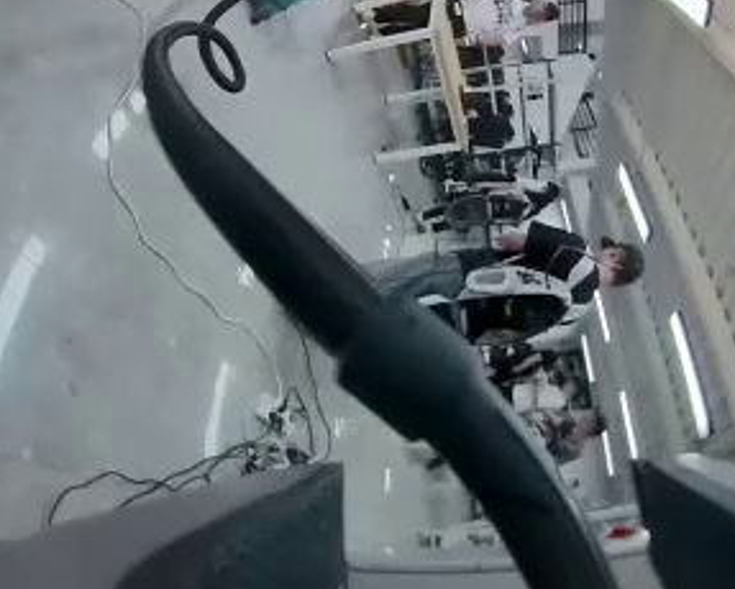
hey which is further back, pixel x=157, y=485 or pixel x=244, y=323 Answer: pixel x=244, y=323
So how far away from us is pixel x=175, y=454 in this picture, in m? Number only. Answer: 1.08
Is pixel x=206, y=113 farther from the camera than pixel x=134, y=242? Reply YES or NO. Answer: YES
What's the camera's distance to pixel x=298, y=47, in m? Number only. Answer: 1.93
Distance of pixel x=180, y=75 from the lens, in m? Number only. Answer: 1.22
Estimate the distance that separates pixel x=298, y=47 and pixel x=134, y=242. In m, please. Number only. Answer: 1.47
